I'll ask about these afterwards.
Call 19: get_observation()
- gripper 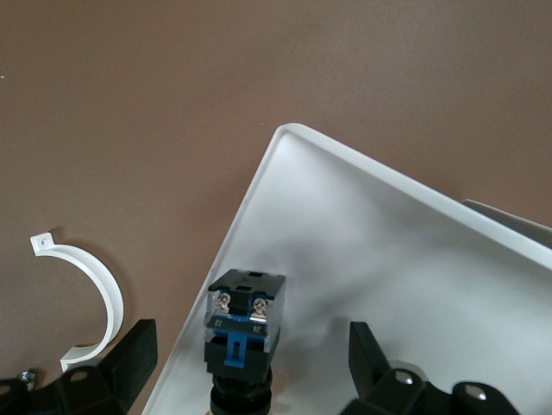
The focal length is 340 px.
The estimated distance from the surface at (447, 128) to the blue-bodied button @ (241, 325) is 30.0cm.
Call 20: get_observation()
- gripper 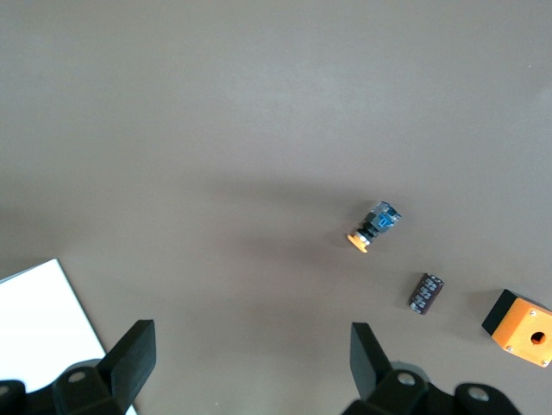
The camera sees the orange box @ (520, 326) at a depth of 48.8cm.
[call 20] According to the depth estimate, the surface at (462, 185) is 50.8cm from the camera.
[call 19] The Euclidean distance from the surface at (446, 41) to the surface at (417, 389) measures 33.3cm.
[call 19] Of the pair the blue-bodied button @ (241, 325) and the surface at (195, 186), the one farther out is the surface at (195, 186).
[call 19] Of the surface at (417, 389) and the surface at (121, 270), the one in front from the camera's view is the surface at (417, 389).
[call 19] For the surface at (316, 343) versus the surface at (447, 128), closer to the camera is the surface at (316, 343).
